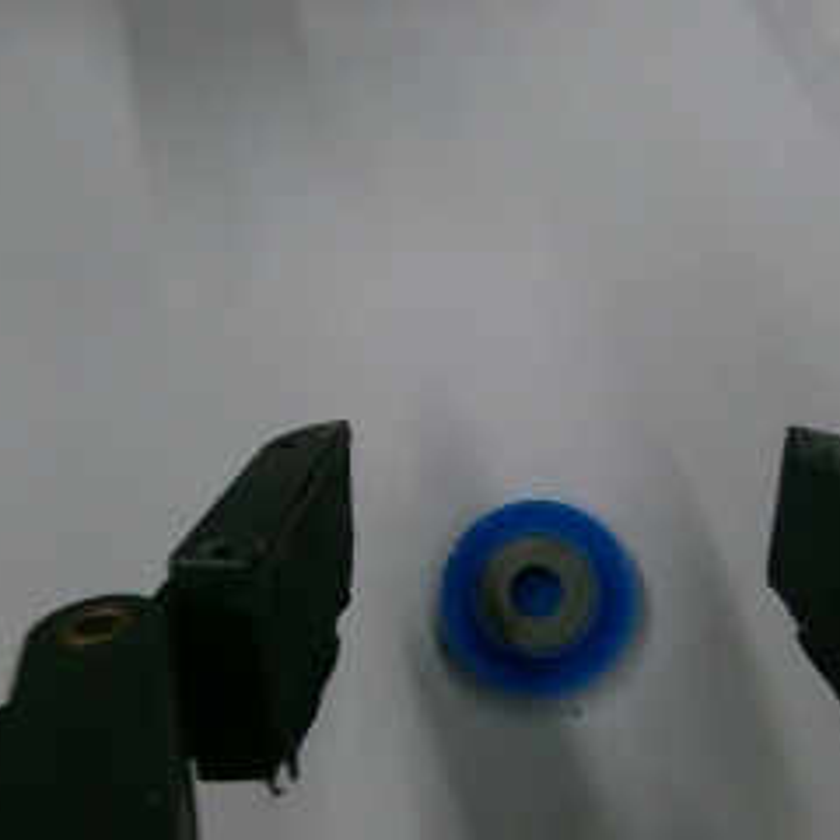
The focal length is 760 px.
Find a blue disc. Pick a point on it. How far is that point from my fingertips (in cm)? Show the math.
Where the fingertips would meet: pixel (549, 464), depth ≈ 11.2 cm
Blue disc: pixel (537, 589), depth ≈ 11.8 cm
Forward = object depth - fingertip depth = 11.8 - 11.2 = 0.6 cm
Right of the fingertips ≈ -0.1 cm
Down from the fingertips ≈ 2.0 cm
Straight-line distance = √(forward² + right² + down²) = √(0.6² + (-0.1)² + 2.0²) = 2.1 cm
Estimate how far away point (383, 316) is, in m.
0.147
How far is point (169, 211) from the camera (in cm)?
16.1
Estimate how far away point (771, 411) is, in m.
0.133
